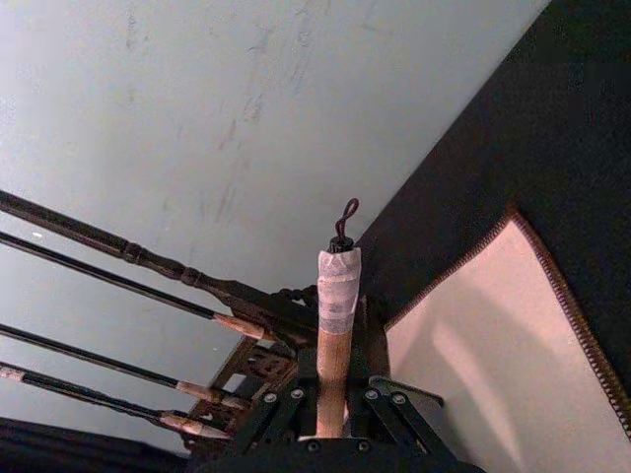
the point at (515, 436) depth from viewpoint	177 millimetres
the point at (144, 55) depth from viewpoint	339 millimetres
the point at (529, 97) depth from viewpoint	266 millimetres
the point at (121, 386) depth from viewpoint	780 millimetres
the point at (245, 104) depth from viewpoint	365 millimetres
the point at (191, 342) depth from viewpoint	649 millimetres
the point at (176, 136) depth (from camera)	391 millimetres
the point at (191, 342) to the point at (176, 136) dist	386 millimetres
